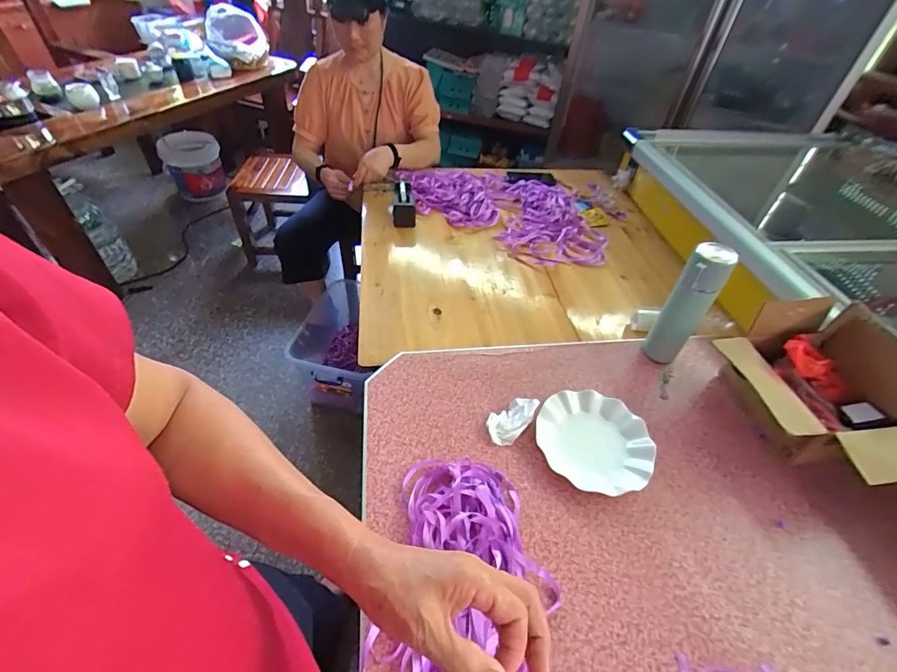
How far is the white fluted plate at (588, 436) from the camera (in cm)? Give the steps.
Endpoints: (536, 442), (655, 443)
True size ≈ 19.6 cm
Size in the image = √((655 - 536)² + (443 - 442)²) = 119 px
Focal length ≈ 420 px
Distance from the camera = focal length · true size / size in the image = 420 · 19.6 / 119 = 69.2 cm
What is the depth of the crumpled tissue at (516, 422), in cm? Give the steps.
Endpoints: (535, 398), (495, 444)
True size ≈ 10.3 cm
Size in the image = √((535 - 495)² + (444 - 398)²) = 61 px
Distance from the camera = focal length · true size / size in the image = 420 · 10.3 / 61 = 70.9 cm
